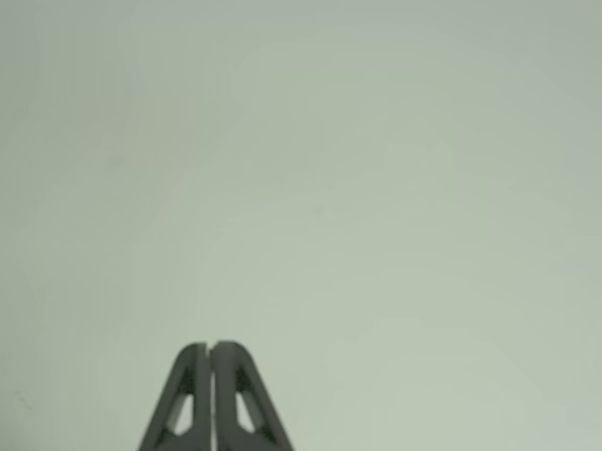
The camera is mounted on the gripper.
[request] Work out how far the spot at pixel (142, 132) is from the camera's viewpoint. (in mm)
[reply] 645 millimetres
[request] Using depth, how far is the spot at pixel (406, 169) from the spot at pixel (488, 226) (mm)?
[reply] 128 millimetres
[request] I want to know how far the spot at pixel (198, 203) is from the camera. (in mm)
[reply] 682 millimetres
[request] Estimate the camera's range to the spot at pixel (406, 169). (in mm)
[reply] 700 millimetres
